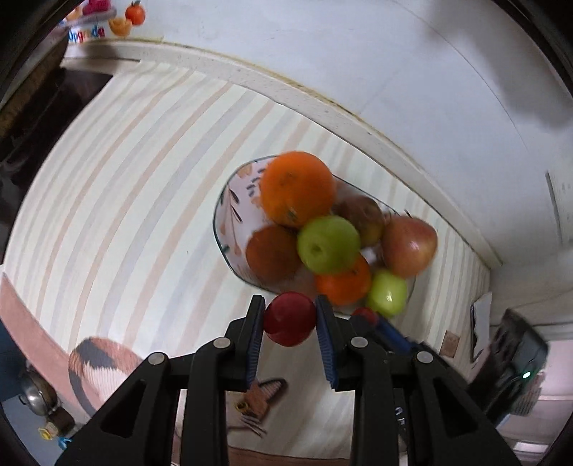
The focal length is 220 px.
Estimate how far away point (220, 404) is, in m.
0.048
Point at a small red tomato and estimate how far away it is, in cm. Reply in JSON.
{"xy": [289, 321], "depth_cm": 10.5}
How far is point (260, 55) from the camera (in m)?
0.227
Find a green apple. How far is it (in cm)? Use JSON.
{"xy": [329, 241], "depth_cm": 16.7}
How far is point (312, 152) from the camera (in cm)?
29.3
